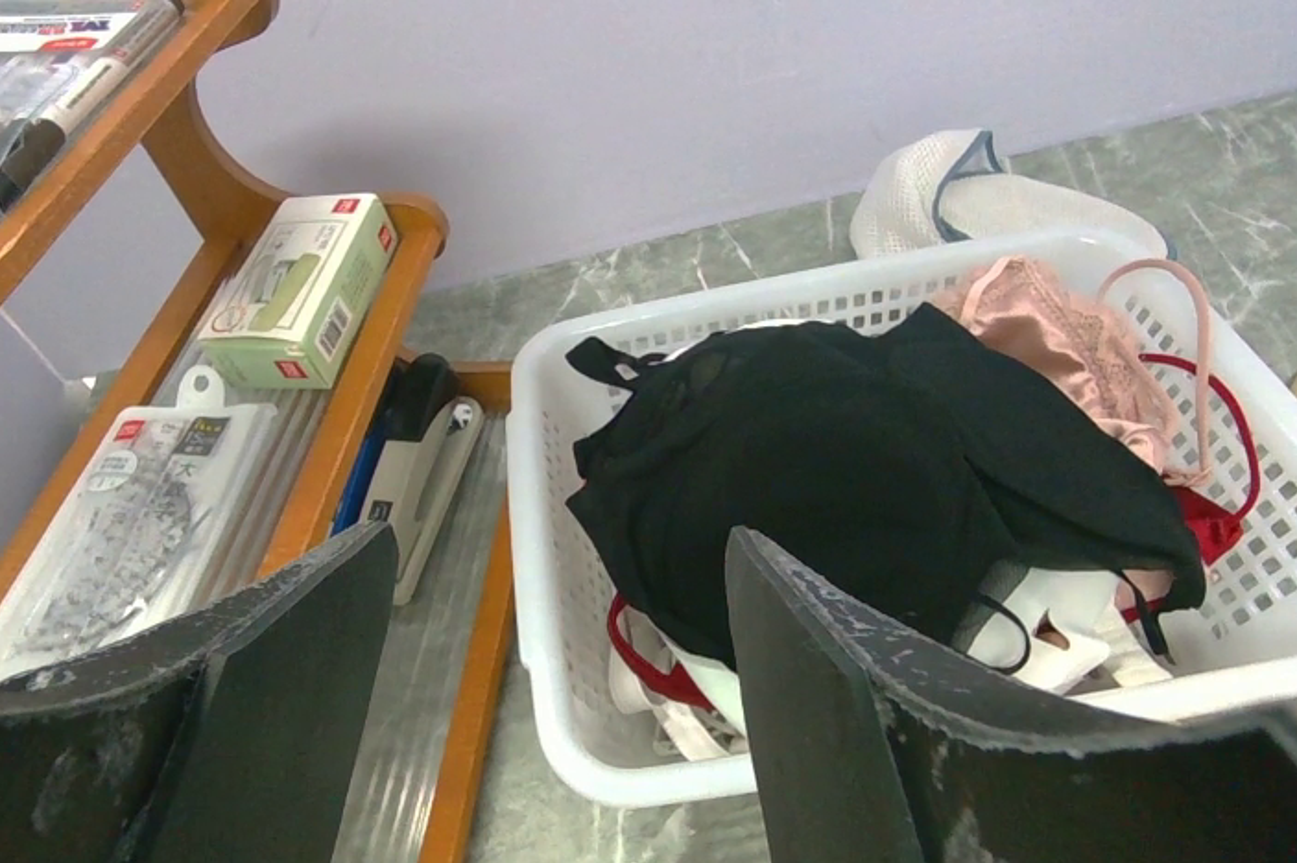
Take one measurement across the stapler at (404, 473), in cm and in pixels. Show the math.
Real size ~ 5.3 cm
Edge pixels: (376, 462), (453, 494)
Apparent size = sqrt((453 - 376)**2 + (494 - 462)**2) = 83 px
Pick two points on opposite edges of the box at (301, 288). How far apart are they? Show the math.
Real size ~ 6.2 cm
Edge pixels: (246, 263), (361, 316)
Apparent size = sqrt((361 - 246)**2 + (316 - 263)**2) = 127 px
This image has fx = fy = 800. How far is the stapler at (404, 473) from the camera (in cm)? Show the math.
Distance = focal length * real size / apparent size = 800 * 5.3 / 83 = 51.1 cm
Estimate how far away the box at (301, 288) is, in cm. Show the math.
Distance = focal length * real size / apparent size = 800 * 6.2 / 127 = 39.1 cm
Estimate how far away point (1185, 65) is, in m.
0.62
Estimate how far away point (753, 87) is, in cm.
57.8
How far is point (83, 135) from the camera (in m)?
0.28
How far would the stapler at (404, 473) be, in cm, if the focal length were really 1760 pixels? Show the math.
Distance = focal length * real size / apparent size = 1760 * 5.3 / 83 = 112.4 cm
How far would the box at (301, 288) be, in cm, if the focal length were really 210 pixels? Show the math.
Distance = focal length * real size / apparent size = 210 * 6.2 / 127 = 10.3 cm
